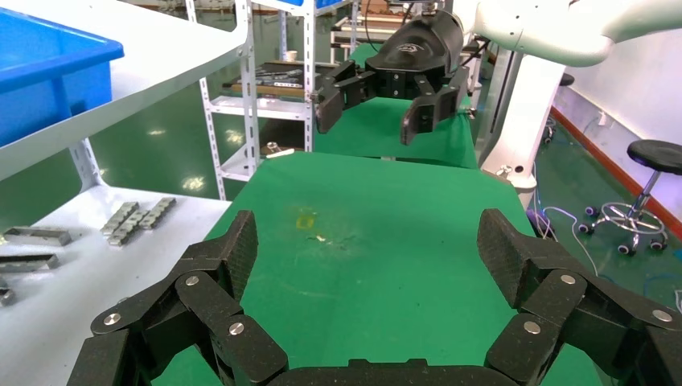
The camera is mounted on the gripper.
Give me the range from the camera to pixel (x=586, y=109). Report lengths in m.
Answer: 2.964 metres.
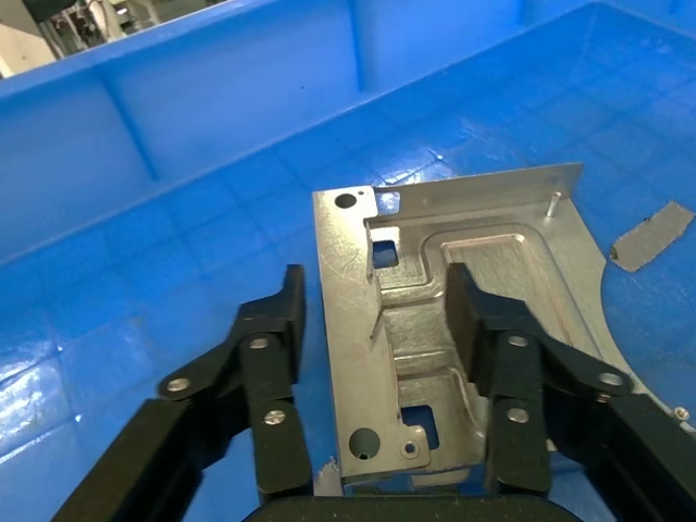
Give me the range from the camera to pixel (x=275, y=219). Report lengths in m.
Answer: 0.324 metres.
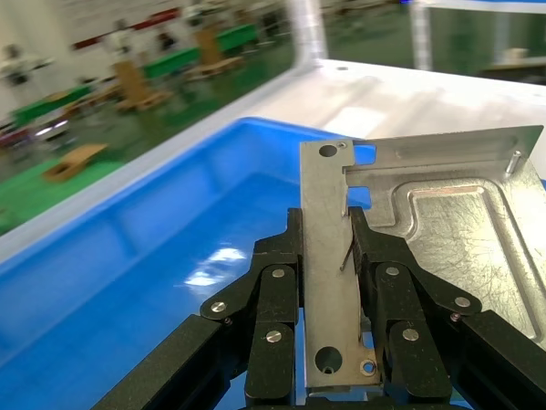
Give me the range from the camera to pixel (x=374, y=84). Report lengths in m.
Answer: 0.758 metres.
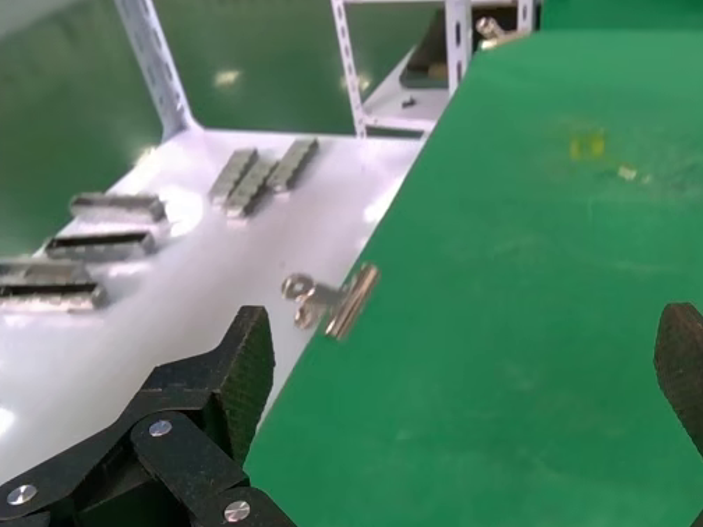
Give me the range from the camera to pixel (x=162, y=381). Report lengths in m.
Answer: 0.126 metres.
